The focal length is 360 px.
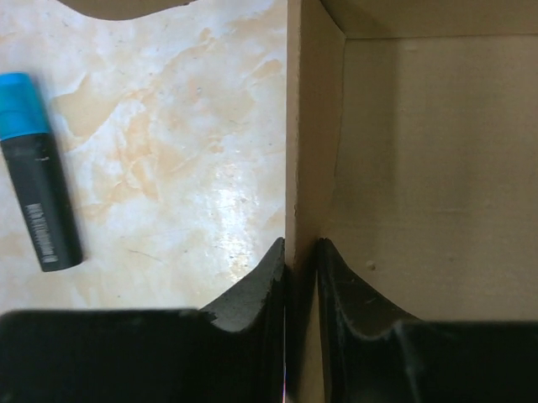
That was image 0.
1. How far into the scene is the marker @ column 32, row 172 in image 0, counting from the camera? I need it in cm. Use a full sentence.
By my estimate, the marker @ column 32, row 172 in image 0 is 18.6 centimetres from the camera.
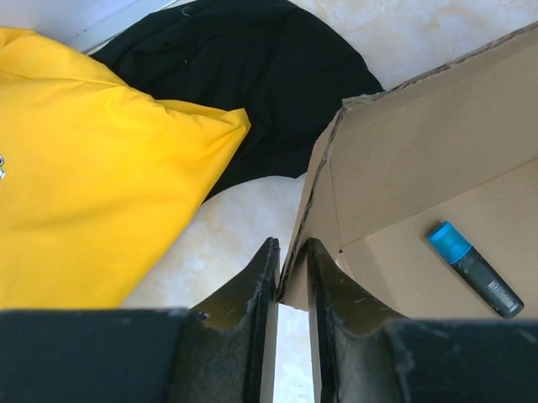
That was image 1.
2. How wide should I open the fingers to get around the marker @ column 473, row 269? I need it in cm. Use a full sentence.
The width across the marker @ column 473, row 269 works out to 2.5 centimetres.
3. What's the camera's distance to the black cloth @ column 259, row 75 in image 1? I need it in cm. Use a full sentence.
The distance from the camera to the black cloth @ column 259, row 75 in image 1 is 35.8 centimetres.
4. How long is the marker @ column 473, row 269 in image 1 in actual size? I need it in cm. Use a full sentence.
Based on the photo, the length of the marker @ column 473, row 269 in image 1 is estimated at 10.6 centimetres.
